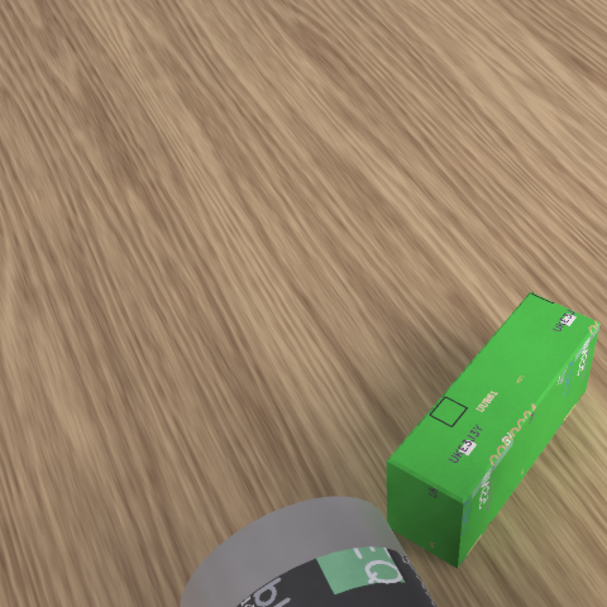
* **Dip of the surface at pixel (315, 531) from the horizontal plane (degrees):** 10
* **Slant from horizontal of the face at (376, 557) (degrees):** 35
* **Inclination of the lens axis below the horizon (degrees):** 44
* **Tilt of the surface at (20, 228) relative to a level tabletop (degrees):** 0
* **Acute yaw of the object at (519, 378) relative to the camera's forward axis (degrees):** 41
